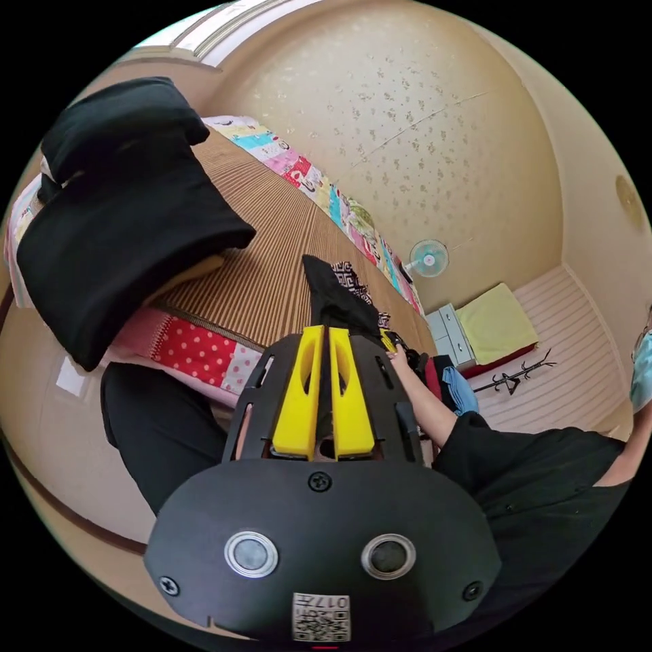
[INFO] camera-to-spot at (425, 293) distance: 2.75 meters.
[INFO] camera-to-spot at (494, 323) distance: 2.28 meters.
[INFO] camera-to-spot at (426, 236) distance: 2.02 meters.
[INFO] camera-to-spot at (494, 336) distance: 2.22 meters.
[INFO] camera-to-spot at (432, 231) distance: 1.97 meters.
[INFO] camera-to-spot at (193, 233) distance: 0.23 meters.
